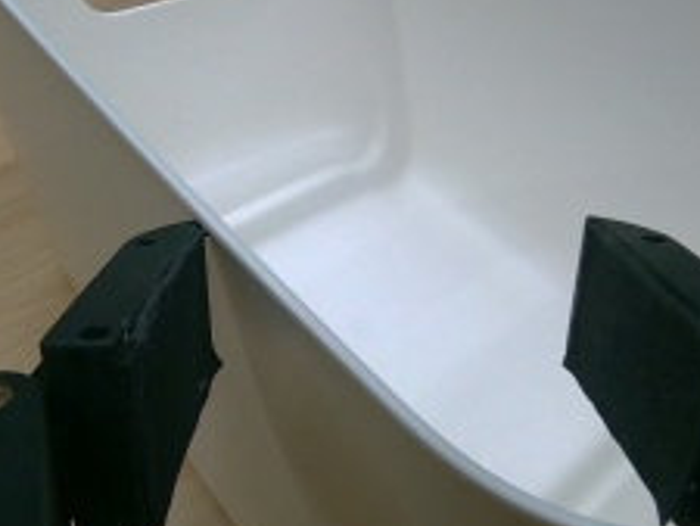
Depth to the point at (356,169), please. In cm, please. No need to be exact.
33 centimeters
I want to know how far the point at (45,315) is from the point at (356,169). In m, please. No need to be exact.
0.15 meters
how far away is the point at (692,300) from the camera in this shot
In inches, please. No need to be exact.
3 inches
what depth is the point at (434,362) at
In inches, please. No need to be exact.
10 inches
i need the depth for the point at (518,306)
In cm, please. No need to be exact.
28 centimeters
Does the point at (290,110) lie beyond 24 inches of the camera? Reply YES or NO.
NO
